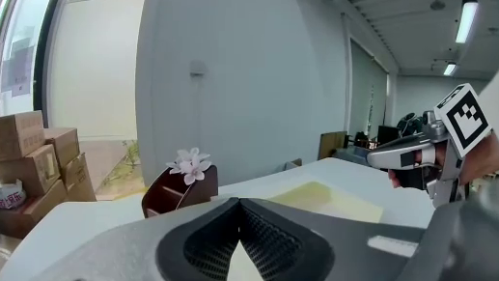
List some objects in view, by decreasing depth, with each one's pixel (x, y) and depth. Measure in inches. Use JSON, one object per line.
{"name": "cardboard box", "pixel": [330, 142], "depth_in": 61.1}
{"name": "yellow paper sheet", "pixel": [316, 197], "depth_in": 14.1}
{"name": "white flower", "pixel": [191, 163], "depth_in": 11.7}

